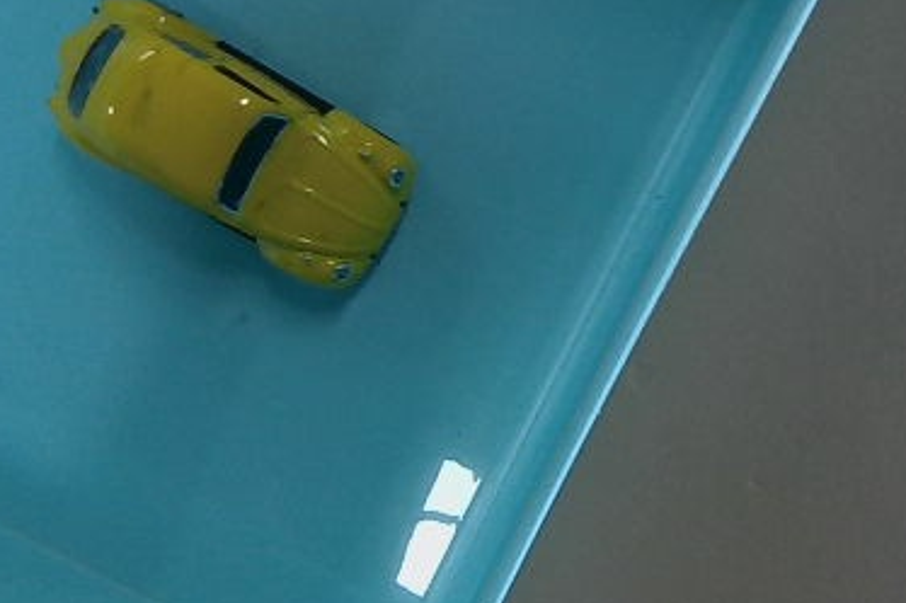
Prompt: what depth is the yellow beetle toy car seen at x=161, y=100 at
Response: ~29.7 centimeters.

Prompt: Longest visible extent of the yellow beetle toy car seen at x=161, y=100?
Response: ~10.5 centimeters.

